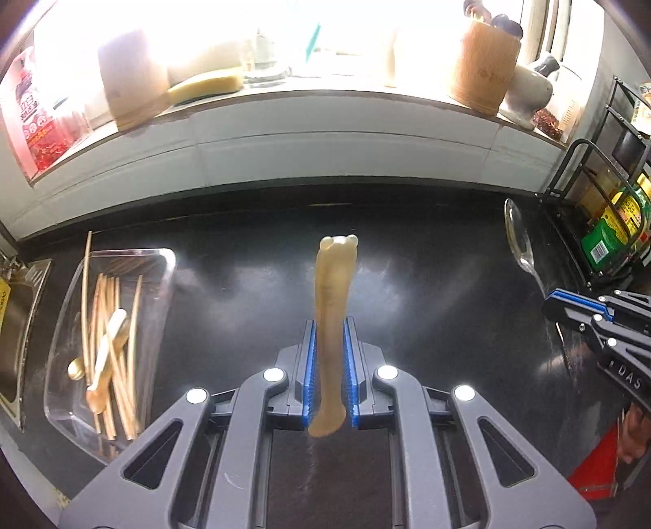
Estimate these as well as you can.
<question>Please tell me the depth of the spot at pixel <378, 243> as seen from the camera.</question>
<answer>13.2 inches</answer>
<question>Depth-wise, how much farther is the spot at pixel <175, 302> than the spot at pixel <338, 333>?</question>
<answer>6.0 inches</answer>
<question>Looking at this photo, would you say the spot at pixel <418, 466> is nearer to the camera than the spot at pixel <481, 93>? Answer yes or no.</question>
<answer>yes</answer>
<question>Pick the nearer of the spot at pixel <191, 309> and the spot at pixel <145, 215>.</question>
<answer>the spot at pixel <191, 309></answer>
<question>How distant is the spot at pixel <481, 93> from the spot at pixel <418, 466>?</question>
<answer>15.8 inches</answer>
